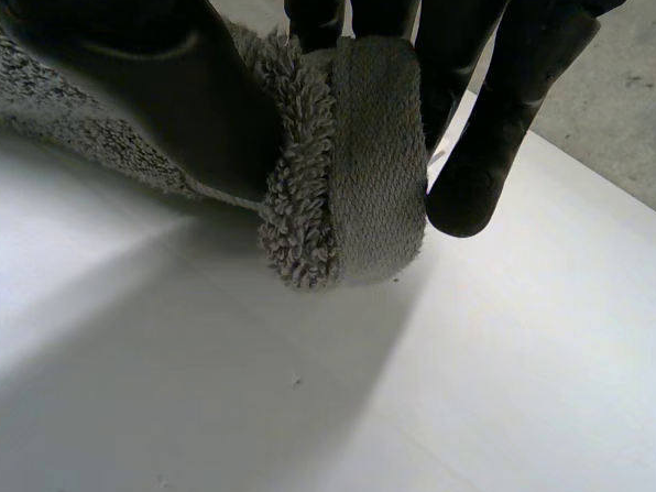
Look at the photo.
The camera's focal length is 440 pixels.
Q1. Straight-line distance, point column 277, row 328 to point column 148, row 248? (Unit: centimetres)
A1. 4.8 cm.

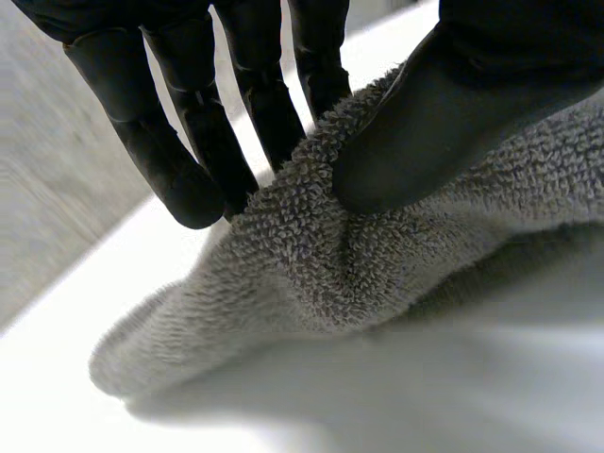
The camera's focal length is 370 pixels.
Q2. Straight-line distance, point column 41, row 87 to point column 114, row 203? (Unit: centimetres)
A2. 20.6 cm.

